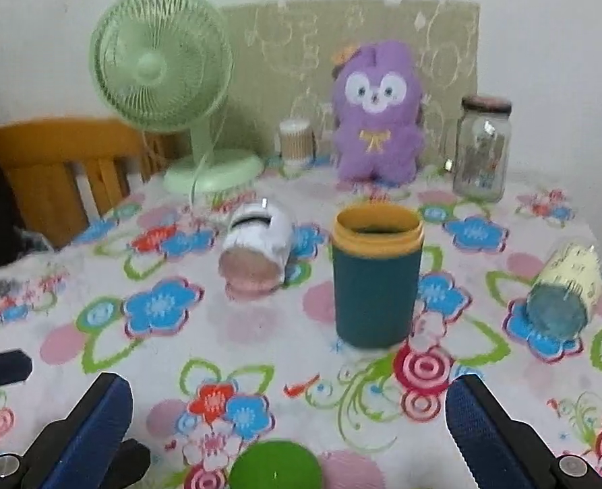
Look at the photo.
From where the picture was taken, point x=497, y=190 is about 0.536 m away.
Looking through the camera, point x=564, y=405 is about 0.253 m away.
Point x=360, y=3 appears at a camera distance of 0.585 m.
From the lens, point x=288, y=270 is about 0.437 m away.
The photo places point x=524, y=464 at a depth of 0.068 m.
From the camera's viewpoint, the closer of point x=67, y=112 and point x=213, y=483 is point x=213, y=483.
